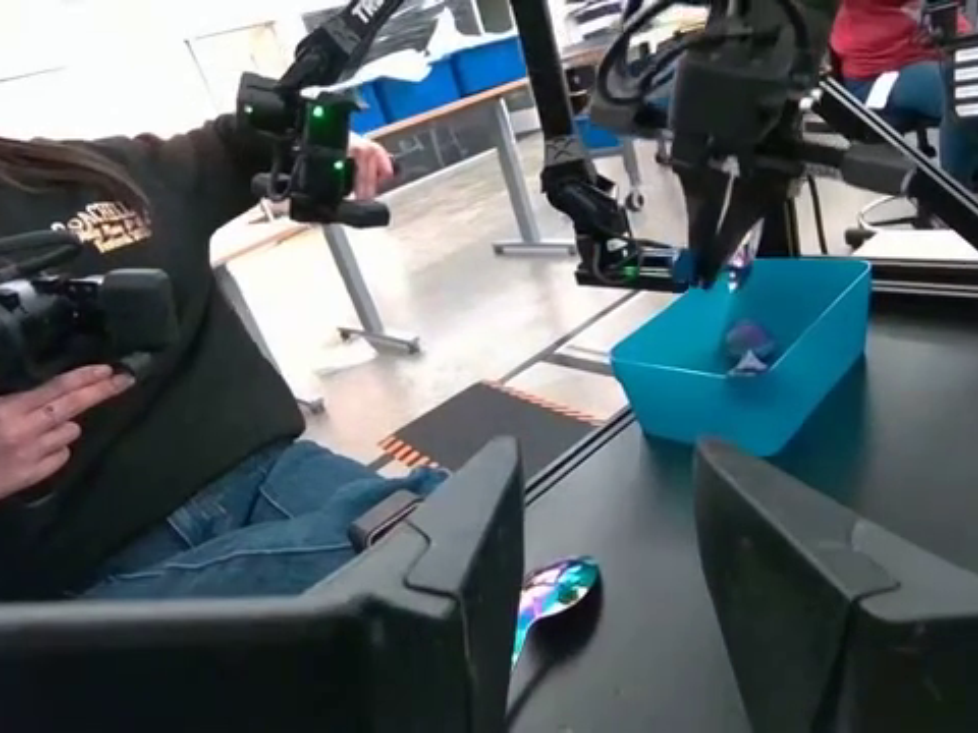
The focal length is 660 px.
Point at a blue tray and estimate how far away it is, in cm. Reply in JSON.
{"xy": [801, 296], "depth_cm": 55.7}
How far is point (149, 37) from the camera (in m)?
3.831
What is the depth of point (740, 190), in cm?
37.5
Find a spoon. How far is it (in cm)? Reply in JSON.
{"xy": [563, 581], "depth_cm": 37.2}
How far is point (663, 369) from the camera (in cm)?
44.6
